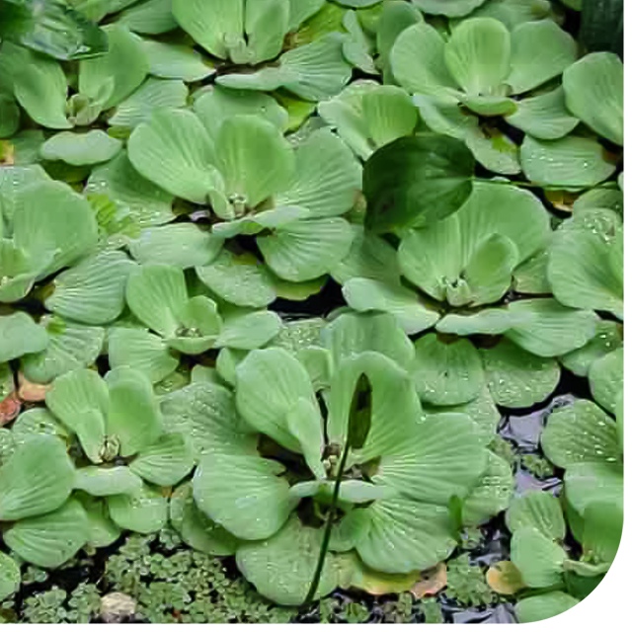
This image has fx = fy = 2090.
**Question:** Planning a pinch grasp on the pistia stratiotes rosette @ (304, 463): how wide is it, in m? Return JSON.
**Answer:** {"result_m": 0.22}

**Question:** How wide is the broad ribbed leaf @ (243, 495), so I know how far to open the claw, in m? Return JSON.
**Answer:** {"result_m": 0.07}

**Question:** What's the range from the camera to the broad ribbed leaf @ (243, 495), in m? Return JSON.
**Answer:** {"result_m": 1.46}

**Question:** Depth to the pistia stratiotes rosette @ (304, 463), please. Report lengths in m. Return JSON.
**Answer:** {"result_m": 1.50}

